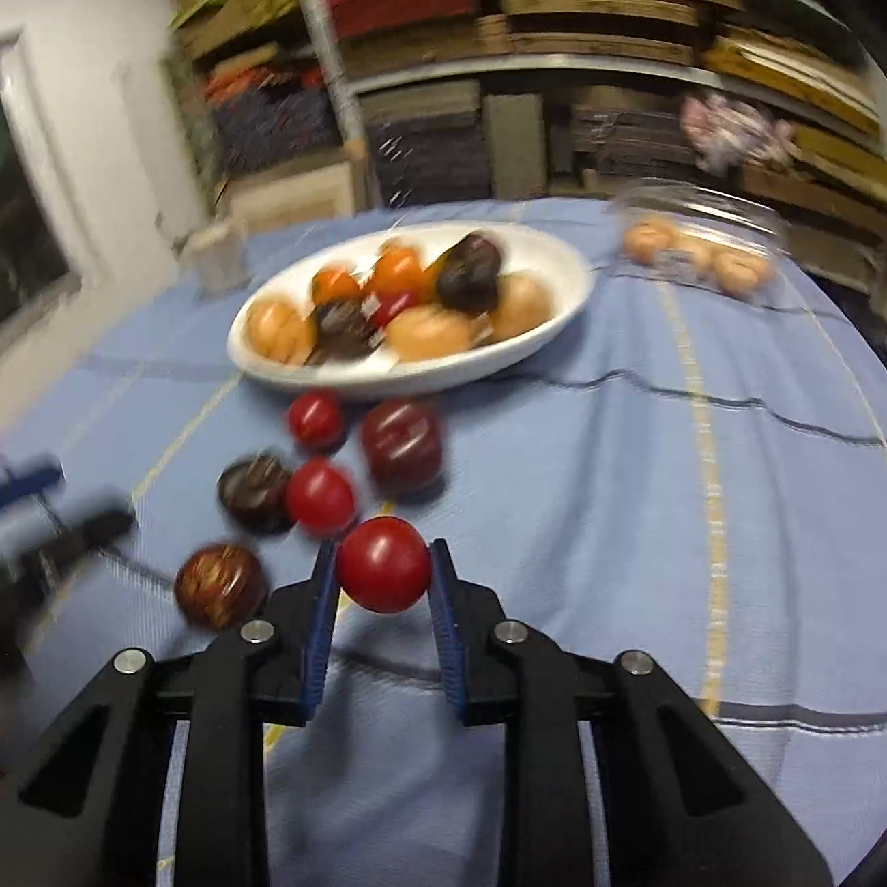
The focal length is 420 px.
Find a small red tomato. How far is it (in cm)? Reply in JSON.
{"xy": [382, 565], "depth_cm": 10.8}
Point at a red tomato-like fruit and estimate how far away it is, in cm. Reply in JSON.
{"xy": [314, 417], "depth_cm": 20.4}
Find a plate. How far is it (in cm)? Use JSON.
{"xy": [533, 250], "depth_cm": 29.5}
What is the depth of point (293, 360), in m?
0.237
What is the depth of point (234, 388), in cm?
28.9
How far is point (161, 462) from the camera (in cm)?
24.9
